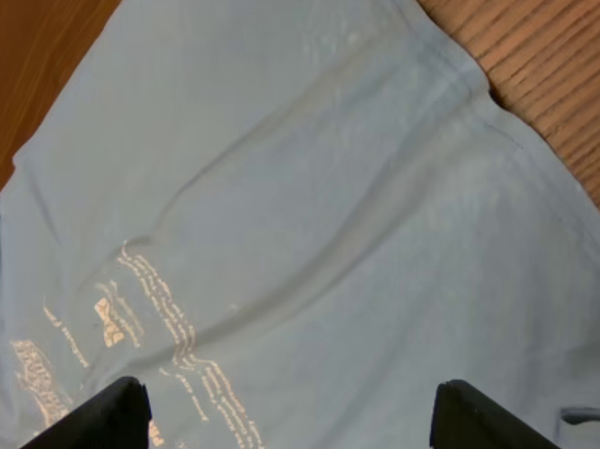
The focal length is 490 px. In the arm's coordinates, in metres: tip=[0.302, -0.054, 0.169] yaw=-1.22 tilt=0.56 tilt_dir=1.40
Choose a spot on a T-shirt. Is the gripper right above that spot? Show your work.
T-shirt: pixel (285, 234)
Going straight down, the gripper lands at: (461, 245)
Offset right in the image ≈ -0.105 m
Offset up in the image ≈ -0.004 m
Image right, in the arm's axes = (cos(yaw), sin(yaw)) = (cos(-1.22), sin(-1.22)) = (0.344, -0.939)
Image up, in the arm's axes = (-sin(yaw), cos(yaw)) = (0.939, 0.344)
Move = offset right × image right + offset up × image up = -0.105 × (0.344, -0.939) + (-0.004) × (0.939, 0.344) = (-0.040, 0.097) m
New position = tip + move = (0.302, -0.054) + (-0.040, 0.097) = (0.262, 0.043) m
Length of the move = √((-0.040)² + 0.097²) = 0.105 m
Lined up (within 0.02 m)? 0.105 ≥ 0.02, so no
